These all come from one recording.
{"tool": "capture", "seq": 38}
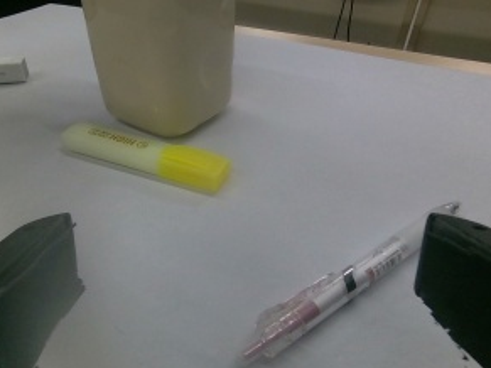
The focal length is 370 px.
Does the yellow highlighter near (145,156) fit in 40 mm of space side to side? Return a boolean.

True

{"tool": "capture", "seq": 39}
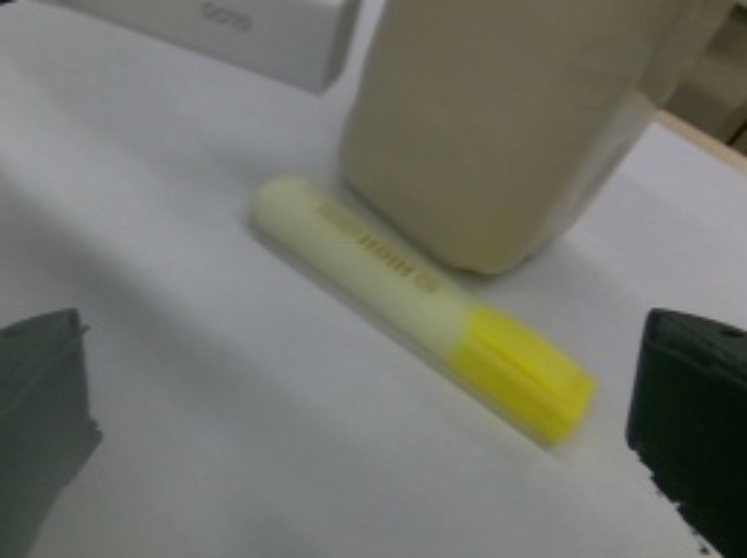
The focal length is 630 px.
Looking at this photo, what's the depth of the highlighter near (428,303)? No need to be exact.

190 mm.

